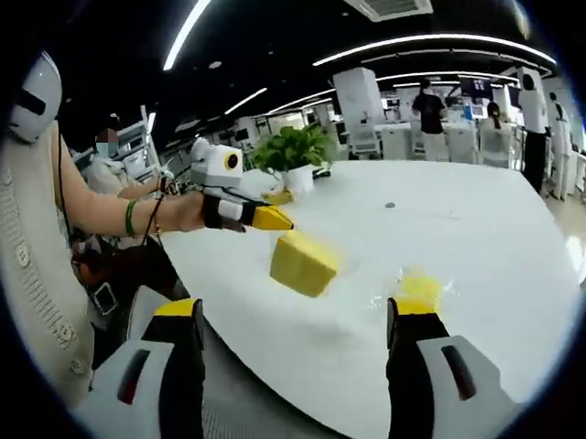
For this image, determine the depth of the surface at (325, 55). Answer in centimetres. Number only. 323.9
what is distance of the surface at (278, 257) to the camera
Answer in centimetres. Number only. 25.3
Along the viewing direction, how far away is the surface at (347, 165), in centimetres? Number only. 116.8
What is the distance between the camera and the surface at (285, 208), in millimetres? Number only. 831
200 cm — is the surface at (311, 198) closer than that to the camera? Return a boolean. true
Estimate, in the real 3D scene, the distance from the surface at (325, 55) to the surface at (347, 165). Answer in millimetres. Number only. 3980
